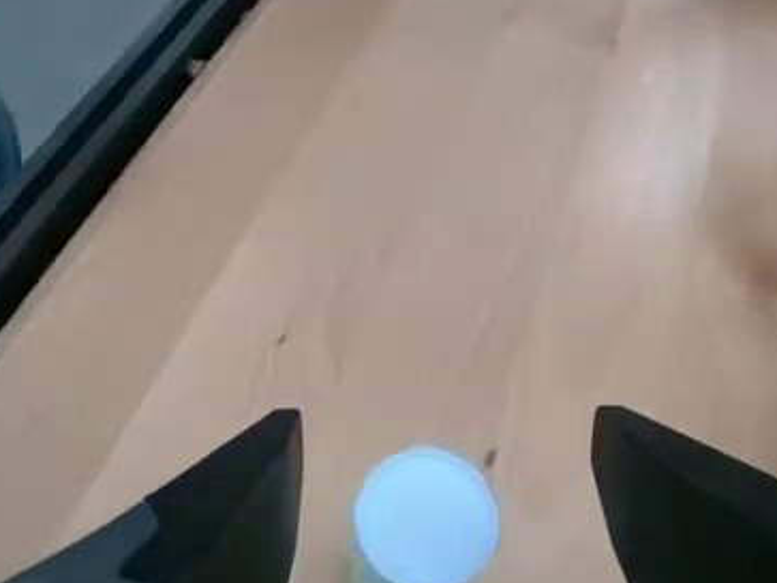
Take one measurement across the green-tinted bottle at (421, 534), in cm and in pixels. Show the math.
Real span: about 2.7 cm
Endpoints: (352, 534), (499, 534)
Apparent span = 499 - 352 = 147 px
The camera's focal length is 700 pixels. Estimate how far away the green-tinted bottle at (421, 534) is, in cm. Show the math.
Distance from the camera = focal length * real span / apparent span = 700 * 2.7 / 147 = 12.9 cm
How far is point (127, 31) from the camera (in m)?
1.14
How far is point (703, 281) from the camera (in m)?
0.24
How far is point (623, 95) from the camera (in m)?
0.28
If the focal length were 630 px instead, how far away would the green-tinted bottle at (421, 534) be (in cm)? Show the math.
Distance from the camera = focal length * real span / apparent span = 630 * 2.7 / 147 = 11.6 cm
